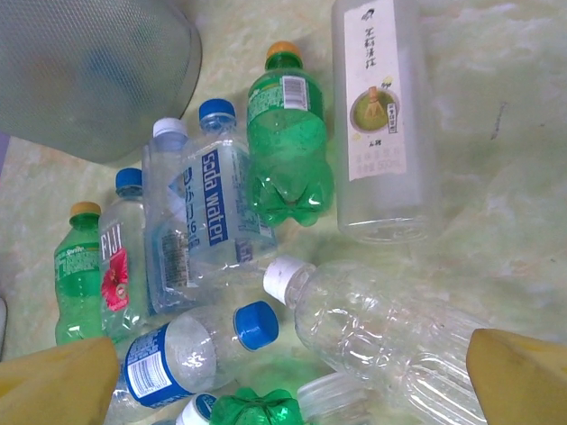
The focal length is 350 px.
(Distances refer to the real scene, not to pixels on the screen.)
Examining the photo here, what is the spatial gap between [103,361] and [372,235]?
0.529 feet

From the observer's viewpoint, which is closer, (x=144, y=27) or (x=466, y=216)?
(x=466, y=216)

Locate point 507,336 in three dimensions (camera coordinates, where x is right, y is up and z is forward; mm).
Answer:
(54, -30, 83)

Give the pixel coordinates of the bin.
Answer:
(84,69)

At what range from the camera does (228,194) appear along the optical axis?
252mm

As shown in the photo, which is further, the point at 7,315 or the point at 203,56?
the point at 7,315

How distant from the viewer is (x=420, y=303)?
19.1 cm

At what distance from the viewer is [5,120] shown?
304 millimetres

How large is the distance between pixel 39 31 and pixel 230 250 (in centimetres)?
21.9

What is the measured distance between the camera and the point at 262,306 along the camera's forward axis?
24.5 centimetres

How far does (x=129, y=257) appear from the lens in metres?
0.29

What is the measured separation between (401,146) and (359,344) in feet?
0.36

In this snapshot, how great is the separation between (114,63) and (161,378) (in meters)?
0.27

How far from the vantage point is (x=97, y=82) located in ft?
1.02

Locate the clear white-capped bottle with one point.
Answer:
(381, 335)

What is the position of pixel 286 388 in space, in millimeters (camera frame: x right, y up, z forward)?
(2, -127, 252)

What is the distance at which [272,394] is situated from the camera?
0.23 meters

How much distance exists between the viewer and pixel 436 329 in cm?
17.6

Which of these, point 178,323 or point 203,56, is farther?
point 203,56
